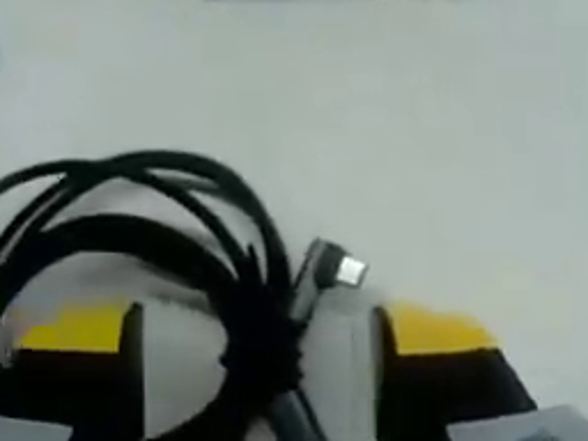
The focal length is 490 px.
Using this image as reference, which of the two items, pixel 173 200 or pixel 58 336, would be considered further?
pixel 173 200

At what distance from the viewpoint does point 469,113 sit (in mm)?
152

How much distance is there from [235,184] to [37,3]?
0.185m

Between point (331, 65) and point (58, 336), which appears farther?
point (331, 65)

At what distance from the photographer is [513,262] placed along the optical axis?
13.1cm

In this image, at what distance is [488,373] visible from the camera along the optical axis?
0.083 m

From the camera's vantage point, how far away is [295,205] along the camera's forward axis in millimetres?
151

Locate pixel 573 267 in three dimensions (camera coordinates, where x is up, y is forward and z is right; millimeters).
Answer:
(-18, 126, 81)

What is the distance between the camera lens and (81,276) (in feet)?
0.500

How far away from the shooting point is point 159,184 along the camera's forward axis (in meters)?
0.150

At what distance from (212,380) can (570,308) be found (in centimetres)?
10.1

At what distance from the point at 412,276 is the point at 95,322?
0.084m

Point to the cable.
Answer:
(111, 240)

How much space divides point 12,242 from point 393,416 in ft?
0.472

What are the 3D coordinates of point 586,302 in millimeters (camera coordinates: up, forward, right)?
(-28, 121, 83)

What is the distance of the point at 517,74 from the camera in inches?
6.07

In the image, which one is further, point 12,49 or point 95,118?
point 12,49

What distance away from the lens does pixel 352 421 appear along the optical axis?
0.399 feet
